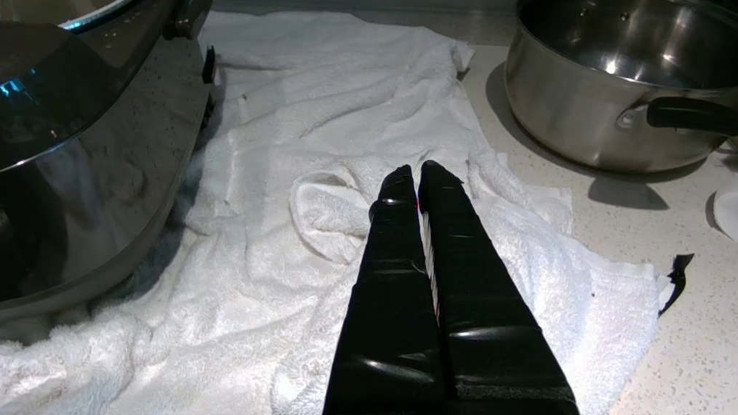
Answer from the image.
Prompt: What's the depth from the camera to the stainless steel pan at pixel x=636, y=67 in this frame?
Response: approximately 0.541 meters

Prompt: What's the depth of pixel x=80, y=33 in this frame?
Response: approximately 0.294 meters

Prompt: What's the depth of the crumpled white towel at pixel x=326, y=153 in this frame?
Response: approximately 0.454 meters

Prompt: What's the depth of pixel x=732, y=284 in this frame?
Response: approximately 0.372 meters

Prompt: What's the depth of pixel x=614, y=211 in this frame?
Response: approximately 0.425 meters

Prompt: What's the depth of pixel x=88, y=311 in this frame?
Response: approximately 0.330 meters

